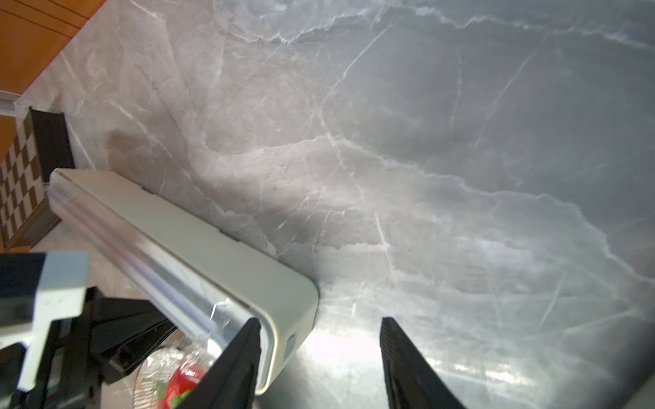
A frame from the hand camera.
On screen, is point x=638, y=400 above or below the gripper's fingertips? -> In the picture, point x=638, y=400 is below the gripper's fingertips.
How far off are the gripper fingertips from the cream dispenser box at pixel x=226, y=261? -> 0.114 m from the fingertips.
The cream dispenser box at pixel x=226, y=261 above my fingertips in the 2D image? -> Yes.
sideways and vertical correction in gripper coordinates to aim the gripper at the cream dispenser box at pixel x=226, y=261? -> It's 0.076 m to the left and 0.034 m down in the gripper's frame.
